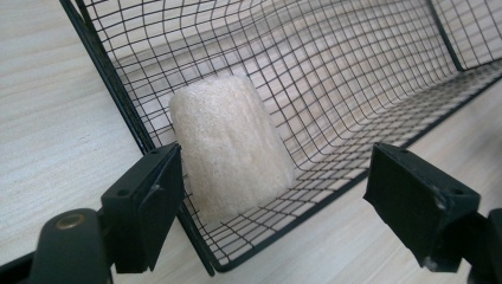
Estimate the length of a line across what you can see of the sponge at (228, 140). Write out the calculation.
Real size ≈ 7.6 cm
Opposite edges: (207, 79), (253, 208)
Size in pixels = sqrt((253 - 207)^2 + (208 - 79)^2) = 137 px
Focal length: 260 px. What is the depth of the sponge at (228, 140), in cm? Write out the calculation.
Distance = focal length * real size / size in pixels = 260 * 7.6 / 137 = 14.4 cm
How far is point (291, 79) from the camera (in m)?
0.23
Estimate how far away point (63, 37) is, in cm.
17.4
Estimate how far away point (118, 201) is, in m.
0.06
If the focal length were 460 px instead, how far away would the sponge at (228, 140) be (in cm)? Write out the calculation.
Distance = focal length * real size / size in pixels = 460 * 7.6 / 137 = 25.5 cm
